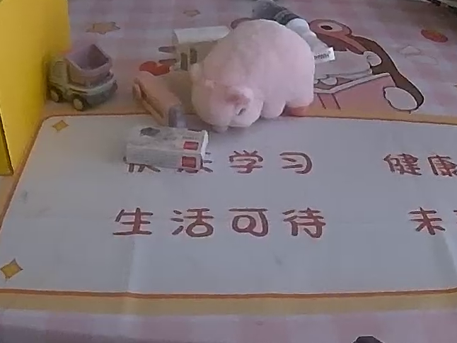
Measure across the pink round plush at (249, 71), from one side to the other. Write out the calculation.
Physical size ≈ 7.5 cm
Edges: (236, 26), (264, 117)
Size in pixels = √((264 − 236)² + (117 − 26)²) = 95 px
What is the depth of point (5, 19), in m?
0.342
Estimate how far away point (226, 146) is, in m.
0.401
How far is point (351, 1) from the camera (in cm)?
65.7
